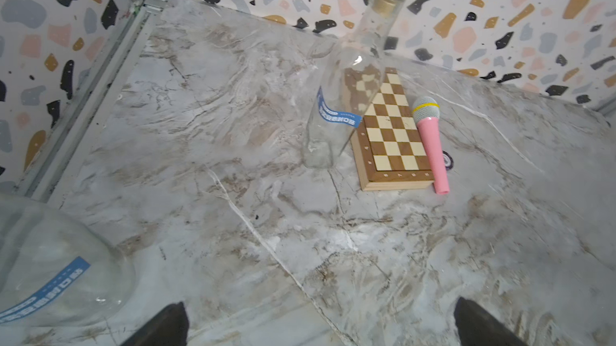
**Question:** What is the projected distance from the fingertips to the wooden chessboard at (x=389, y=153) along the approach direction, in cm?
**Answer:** 33.9 centimetres.

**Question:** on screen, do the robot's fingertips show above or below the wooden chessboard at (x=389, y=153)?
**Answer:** Below.

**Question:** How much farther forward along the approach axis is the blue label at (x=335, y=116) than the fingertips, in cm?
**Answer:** 24.6 centimetres.

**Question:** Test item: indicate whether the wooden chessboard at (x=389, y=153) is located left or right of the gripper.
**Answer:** Right.

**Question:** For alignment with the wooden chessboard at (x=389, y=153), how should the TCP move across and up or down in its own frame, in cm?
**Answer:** 11.1 centimetres right, 10.0 centimetres down.

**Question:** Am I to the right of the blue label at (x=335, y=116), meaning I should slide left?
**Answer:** No.

